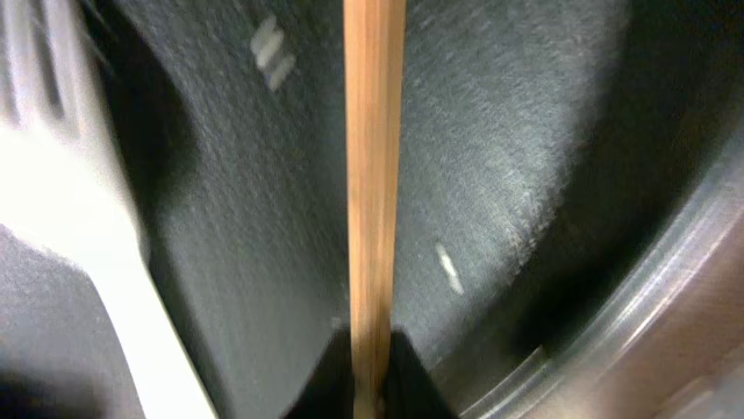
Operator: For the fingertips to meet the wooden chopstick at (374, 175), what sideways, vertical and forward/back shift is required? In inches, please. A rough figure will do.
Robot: right: 0, then up: 2, then back: 0
